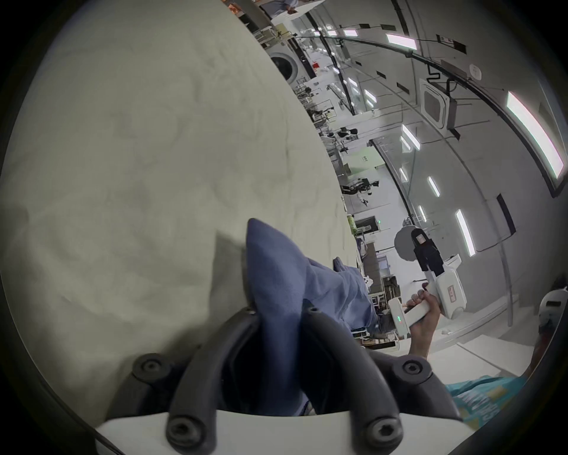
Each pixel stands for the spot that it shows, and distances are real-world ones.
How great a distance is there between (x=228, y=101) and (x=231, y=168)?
0.085m

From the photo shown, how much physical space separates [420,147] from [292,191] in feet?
19.853

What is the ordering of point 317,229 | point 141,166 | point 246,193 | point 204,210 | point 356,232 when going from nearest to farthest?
1. point 141,166
2. point 204,210
3. point 246,193
4. point 317,229
5. point 356,232

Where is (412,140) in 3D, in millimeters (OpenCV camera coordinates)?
(4210, -2875, 3952)

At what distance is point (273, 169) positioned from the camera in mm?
186

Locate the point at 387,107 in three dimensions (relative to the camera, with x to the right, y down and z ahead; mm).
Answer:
(4542, -5292, 5186)

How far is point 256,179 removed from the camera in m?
0.147

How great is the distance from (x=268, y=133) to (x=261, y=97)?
9.0 cm

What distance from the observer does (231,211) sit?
109 millimetres

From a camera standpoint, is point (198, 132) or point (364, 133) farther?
point (364, 133)

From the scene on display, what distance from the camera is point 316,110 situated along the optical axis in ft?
22.613

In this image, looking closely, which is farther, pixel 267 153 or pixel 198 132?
pixel 267 153

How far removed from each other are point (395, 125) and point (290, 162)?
8505 mm

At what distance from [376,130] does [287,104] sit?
794.2 cm

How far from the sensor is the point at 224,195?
0.106 metres

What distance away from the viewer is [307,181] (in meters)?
0.308

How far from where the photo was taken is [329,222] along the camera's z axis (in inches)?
15.59

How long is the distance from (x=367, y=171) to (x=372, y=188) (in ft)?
1.997

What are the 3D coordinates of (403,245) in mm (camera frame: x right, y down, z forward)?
(2673, 398, 3160)

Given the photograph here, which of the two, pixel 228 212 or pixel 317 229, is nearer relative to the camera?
pixel 228 212

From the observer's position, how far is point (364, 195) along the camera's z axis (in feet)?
14.752

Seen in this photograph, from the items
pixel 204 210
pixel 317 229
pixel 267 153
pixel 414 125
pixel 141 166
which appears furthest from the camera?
pixel 414 125

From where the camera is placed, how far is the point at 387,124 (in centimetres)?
558.1
